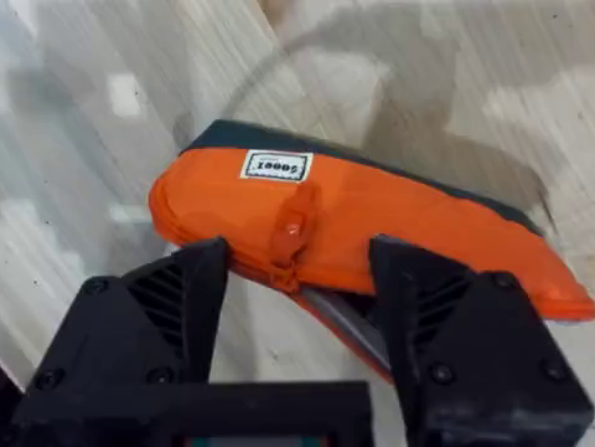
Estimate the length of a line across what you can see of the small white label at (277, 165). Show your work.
Physical size ≈ 3.5 cm
Endpoints: (245, 163), (310, 167)
Size in the image = √((310 - 245)² + (167 - 163)²) = 65 px
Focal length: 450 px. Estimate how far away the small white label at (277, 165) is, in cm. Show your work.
Distance = focal length · physical size / size in the image = 450 · 3.5 / 65 = 24.2 cm
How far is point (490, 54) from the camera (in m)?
0.245
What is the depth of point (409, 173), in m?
0.271
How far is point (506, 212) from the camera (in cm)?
25.9
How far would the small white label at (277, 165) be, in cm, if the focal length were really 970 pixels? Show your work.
Distance = focal length · physical size / size in the image = 970 · 3.5 / 65 = 52.2 cm
